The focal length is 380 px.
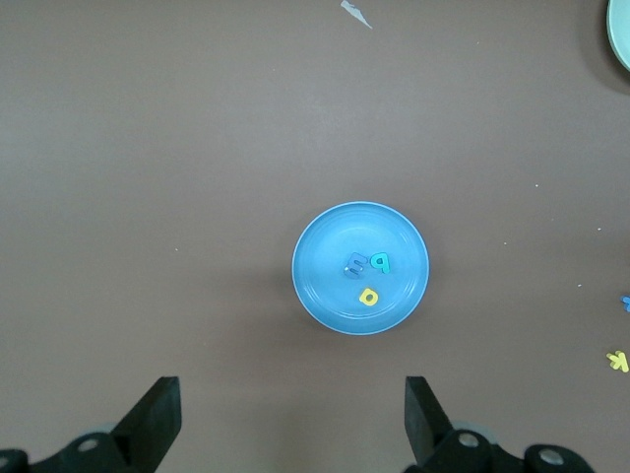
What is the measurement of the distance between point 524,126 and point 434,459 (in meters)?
0.555

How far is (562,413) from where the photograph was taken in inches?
23.39

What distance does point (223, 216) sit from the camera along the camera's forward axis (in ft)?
1.883

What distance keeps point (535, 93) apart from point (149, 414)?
1.972ft

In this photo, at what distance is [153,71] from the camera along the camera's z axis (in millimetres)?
548

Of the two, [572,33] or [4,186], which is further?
[4,186]

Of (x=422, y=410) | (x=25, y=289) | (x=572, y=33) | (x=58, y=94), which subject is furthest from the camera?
(x=25, y=289)

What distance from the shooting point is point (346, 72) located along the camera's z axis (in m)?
0.536

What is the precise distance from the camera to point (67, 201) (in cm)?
58.2

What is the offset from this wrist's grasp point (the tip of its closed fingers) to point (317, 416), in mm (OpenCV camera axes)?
(9, 221, 449)

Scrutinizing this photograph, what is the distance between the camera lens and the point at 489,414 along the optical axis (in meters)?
0.599

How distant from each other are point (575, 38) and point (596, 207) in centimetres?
23.5

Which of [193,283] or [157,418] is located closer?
[157,418]

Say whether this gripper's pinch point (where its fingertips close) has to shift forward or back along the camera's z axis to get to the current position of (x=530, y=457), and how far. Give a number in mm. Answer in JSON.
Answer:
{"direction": "back", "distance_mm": 67}

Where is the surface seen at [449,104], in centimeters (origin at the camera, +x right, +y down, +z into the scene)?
(18.5, -19.2, 53.6)

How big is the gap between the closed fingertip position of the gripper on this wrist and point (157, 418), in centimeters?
5.6

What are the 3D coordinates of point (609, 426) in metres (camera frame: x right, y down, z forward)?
(0.457, 0.290, 0.594)

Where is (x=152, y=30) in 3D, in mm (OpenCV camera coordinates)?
(-237, -301, 540)

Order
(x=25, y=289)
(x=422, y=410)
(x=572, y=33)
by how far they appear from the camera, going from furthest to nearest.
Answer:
(x=25, y=289)
(x=572, y=33)
(x=422, y=410)

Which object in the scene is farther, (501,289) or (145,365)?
(145,365)

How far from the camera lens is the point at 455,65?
528 mm

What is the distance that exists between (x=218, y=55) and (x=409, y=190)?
335 mm

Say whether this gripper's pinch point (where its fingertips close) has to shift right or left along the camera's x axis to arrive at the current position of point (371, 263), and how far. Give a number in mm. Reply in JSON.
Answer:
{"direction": "right", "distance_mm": 90}

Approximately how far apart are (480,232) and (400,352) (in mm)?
220

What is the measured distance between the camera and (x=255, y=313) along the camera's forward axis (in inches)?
23.38

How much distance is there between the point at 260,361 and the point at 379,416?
210mm

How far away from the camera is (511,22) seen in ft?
1.696
